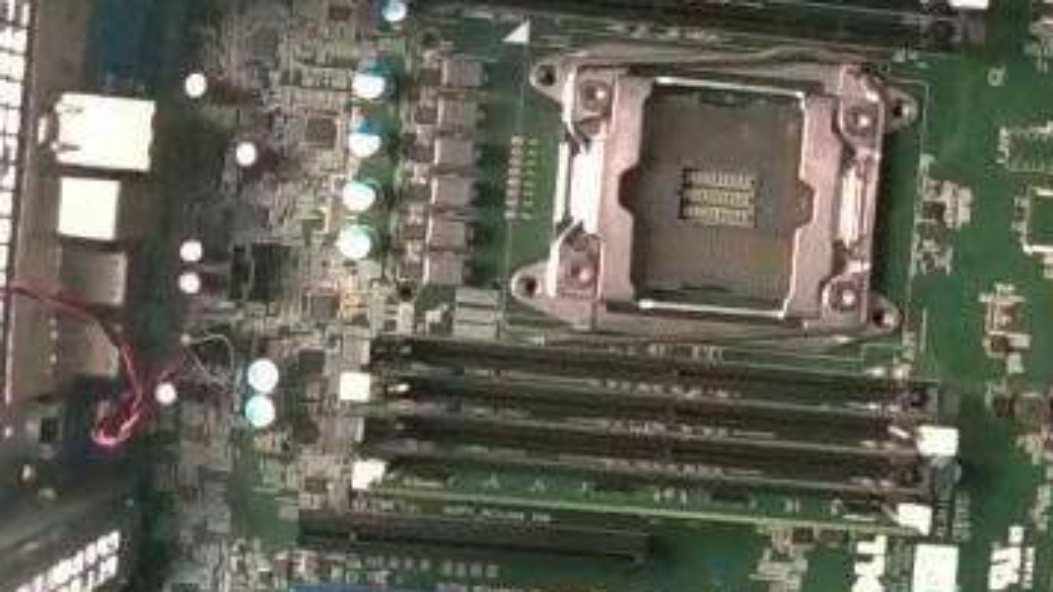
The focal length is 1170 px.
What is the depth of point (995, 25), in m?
0.317
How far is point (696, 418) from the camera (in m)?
0.310
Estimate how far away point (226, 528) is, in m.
0.308
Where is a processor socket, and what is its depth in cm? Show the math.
Location: (717, 176)
Endpoints: (557, 186), (874, 198)
Size in the image = √((874 − 557)² + (198 − 186)²) = 317 px
Real size ≈ 8.4 cm
Depth = focal length × real size / size in the image = 1170 × 8.4 / 317 = 31.0 cm
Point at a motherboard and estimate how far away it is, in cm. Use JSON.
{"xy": [646, 205], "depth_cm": 30.9}
